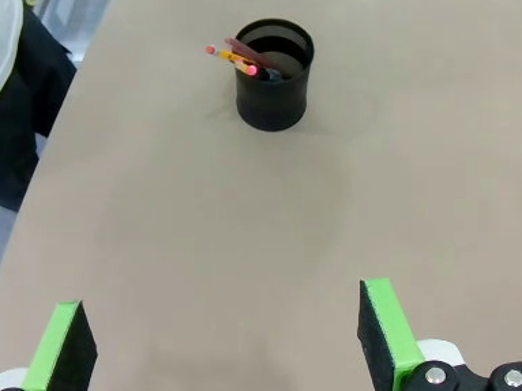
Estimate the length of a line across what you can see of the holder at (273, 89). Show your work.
Physical size ≈ 12.3 cm
Edge pixels: (272, 131), (276, 19)
Size in pixels = √((276 - 272)² + (131 - 19)²) = 112 px
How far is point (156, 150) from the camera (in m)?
0.558
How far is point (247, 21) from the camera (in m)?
0.626
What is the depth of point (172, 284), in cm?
49.4
